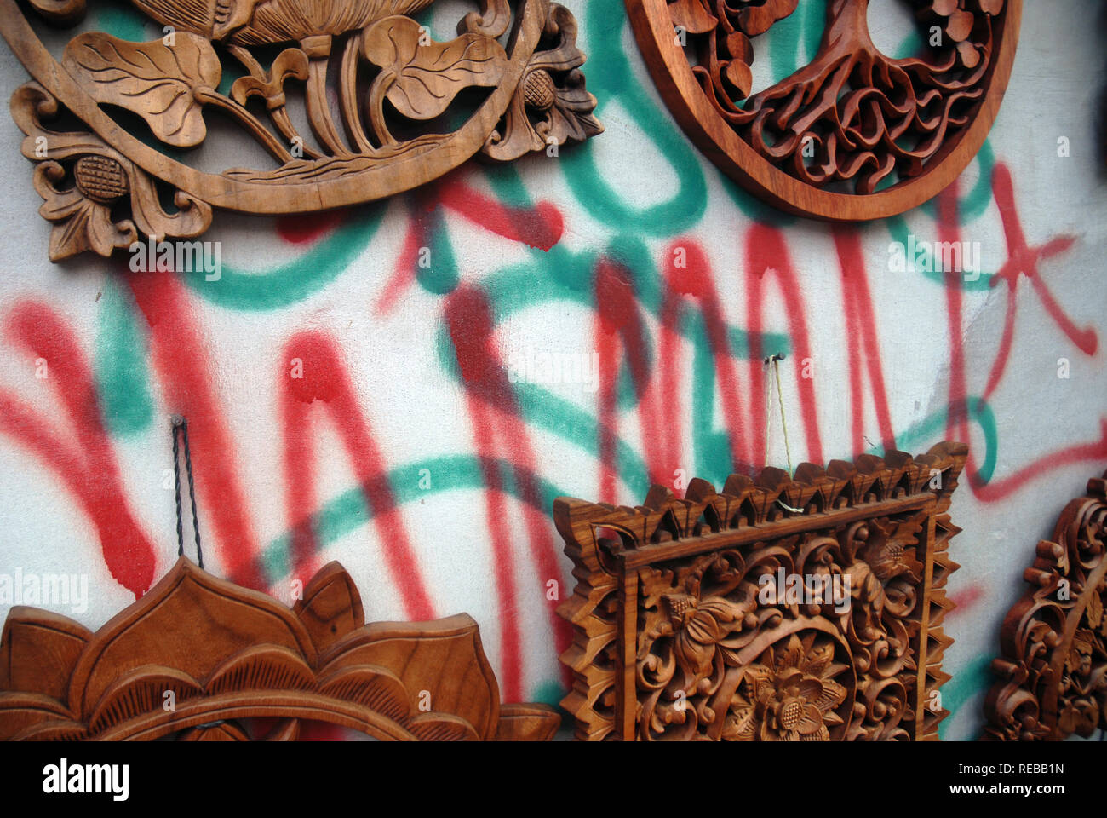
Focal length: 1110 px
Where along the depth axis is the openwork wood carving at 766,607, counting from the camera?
930 mm
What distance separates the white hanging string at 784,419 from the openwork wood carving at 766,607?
170 mm
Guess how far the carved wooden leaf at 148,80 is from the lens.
734 mm
